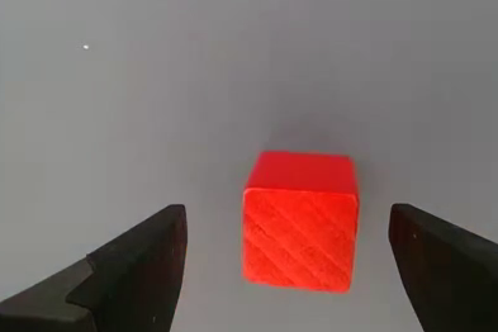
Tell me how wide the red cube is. 3.2 centimetres.
